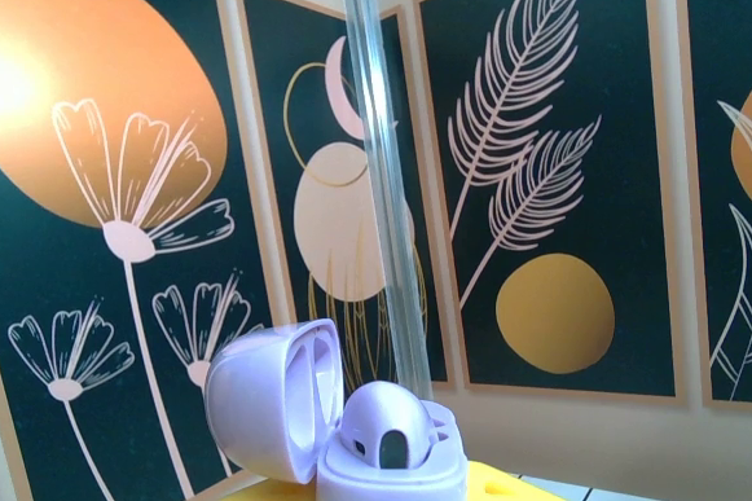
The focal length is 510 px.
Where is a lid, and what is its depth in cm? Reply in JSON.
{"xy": [273, 382], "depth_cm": 7.1}
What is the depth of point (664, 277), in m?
0.656
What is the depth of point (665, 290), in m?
0.658
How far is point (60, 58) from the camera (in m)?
0.489
